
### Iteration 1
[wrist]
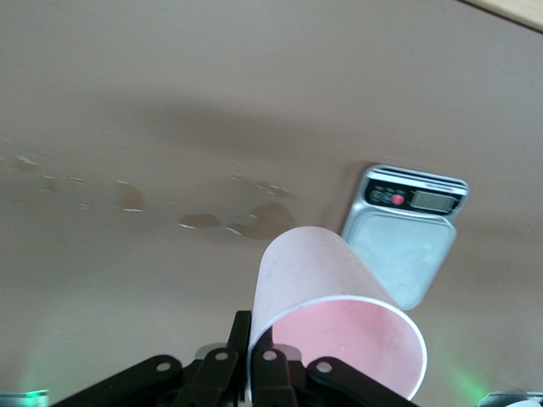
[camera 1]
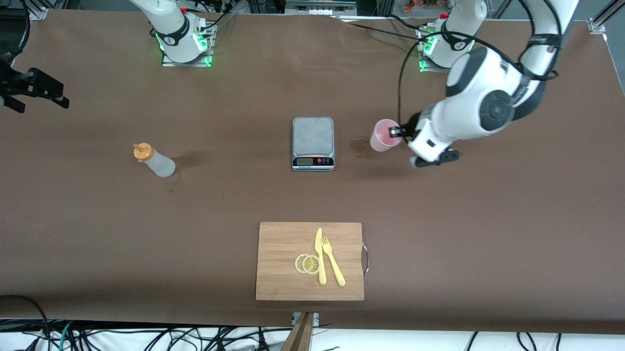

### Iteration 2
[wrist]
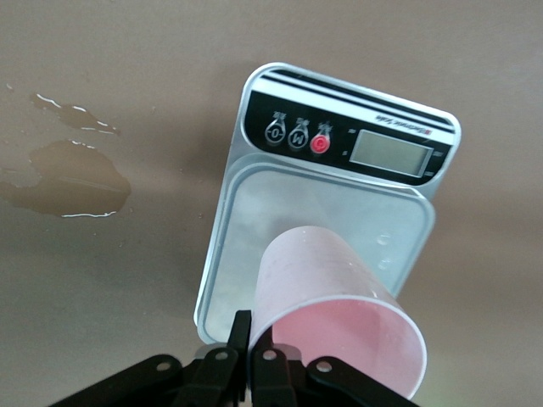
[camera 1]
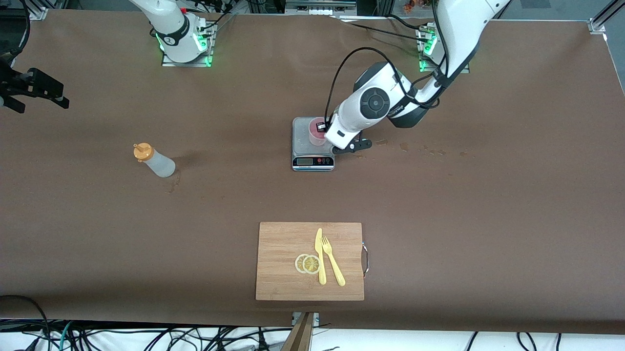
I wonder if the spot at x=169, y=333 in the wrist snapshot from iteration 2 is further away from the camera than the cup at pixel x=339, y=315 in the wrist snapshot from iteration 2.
Yes
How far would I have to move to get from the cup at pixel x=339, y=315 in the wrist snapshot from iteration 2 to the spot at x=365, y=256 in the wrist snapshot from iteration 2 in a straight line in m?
My estimate is 0.054 metres.
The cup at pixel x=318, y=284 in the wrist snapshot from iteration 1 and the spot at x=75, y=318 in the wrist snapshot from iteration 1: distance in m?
It's about 0.420 metres.
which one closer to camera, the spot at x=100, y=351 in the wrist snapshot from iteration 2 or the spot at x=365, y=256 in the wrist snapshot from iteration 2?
Looks like the spot at x=365, y=256 in the wrist snapshot from iteration 2.
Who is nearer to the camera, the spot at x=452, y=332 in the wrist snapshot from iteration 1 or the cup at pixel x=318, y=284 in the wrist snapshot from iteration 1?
The cup at pixel x=318, y=284 in the wrist snapshot from iteration 1 is closer.
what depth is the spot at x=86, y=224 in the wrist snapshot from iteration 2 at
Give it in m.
Looks like 0.224 metres.
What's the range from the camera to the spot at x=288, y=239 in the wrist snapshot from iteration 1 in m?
Roughly 0.191 metres.
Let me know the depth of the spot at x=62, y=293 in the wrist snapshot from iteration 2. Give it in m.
Looks like 0.245 metres.
